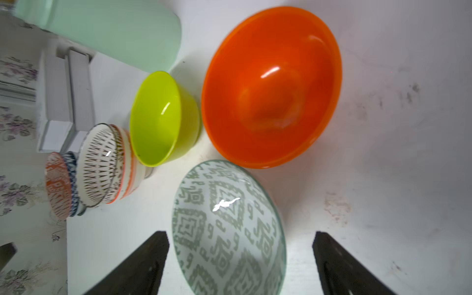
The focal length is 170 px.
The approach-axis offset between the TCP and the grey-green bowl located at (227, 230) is 67 mm.
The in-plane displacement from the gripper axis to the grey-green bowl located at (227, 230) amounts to 12 mm to the left and 77 mm down.
